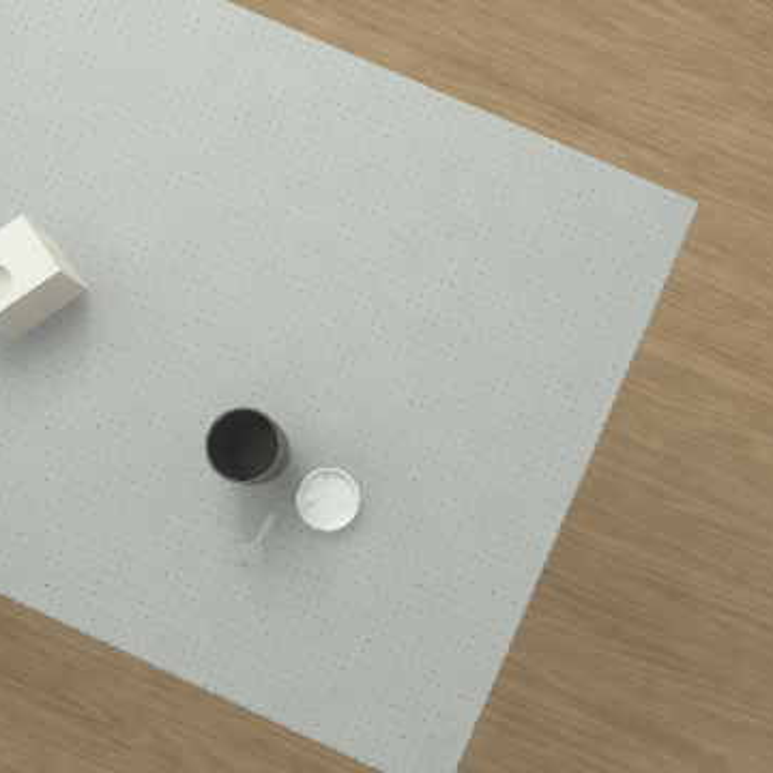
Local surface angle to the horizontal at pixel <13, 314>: 89 degrees
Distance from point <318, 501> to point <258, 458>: 3 in
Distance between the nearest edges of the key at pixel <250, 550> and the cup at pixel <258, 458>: 1 in
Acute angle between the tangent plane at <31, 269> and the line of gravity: 90 degrees
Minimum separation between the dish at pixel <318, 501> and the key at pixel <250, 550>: 1 in
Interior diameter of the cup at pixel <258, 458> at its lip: 2 in
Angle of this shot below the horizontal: 83 degrees
